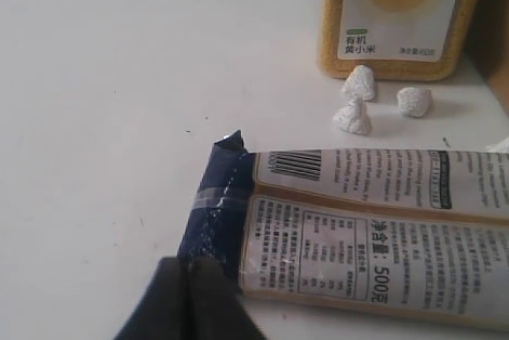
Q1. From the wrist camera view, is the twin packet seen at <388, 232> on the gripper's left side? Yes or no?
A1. no

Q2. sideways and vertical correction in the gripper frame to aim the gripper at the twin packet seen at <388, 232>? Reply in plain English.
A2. The in-plane displacement from the gripper axis to the twin packet seen at <388, 232> amounts to 0.082 m right and 0.033 m down.

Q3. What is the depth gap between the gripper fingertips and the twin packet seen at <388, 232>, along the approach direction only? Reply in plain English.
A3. Depth-wise, along the approach, the twin packet seen at <388, 232> lies in front of the fingers by 0.090 m.

